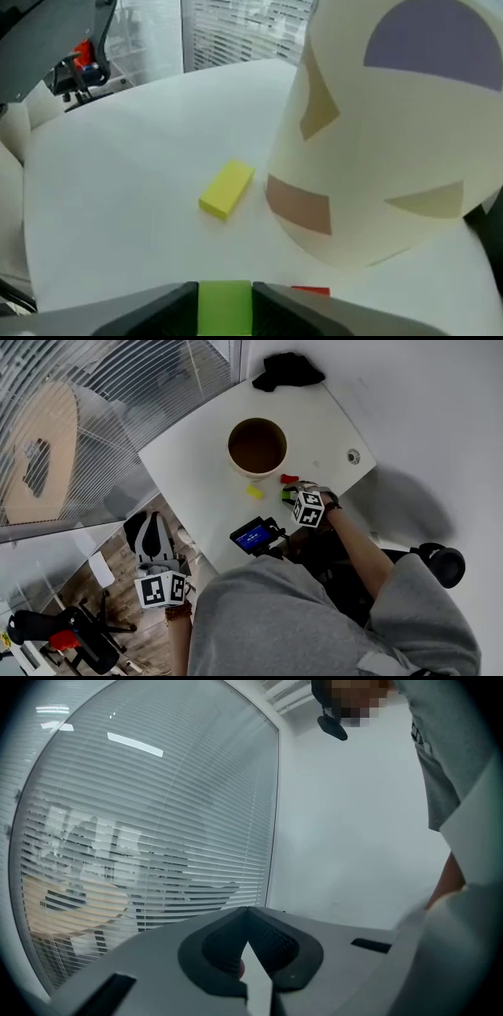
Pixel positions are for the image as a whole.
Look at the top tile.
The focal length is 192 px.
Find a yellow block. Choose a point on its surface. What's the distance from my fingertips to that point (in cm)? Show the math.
Where the fingertips would meet: at (213, 278), depth ≈ 10.7 cm
Yellow block: at (227, 189), depth ≈ 17.5 cm
Ahead = object depth - fingertip depth = 17.5 - 10.7 = 6.8 cm
Right of the fingertips ≈ 0.9 cm
Down from the fingertips ≈ -5.2 cm
Total distance = √(ahead² + right² + down²) = √(6.8² + 0.9² + (-5.2)²) = 8.6 cm
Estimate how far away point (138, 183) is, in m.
0.188
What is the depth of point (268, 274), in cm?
14.6
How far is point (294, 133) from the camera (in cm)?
12.4
